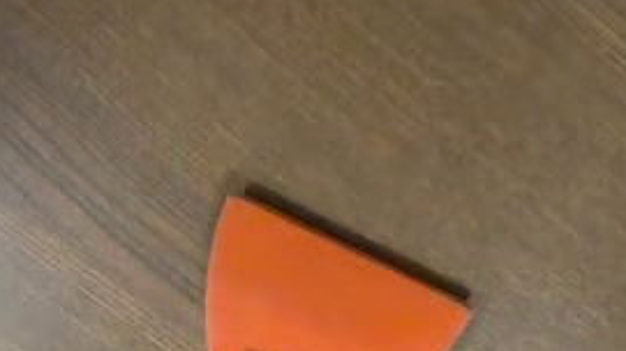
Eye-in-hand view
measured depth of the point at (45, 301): 30 cm
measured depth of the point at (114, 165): 29 cm
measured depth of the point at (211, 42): 28 cm
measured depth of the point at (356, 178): 28 cm
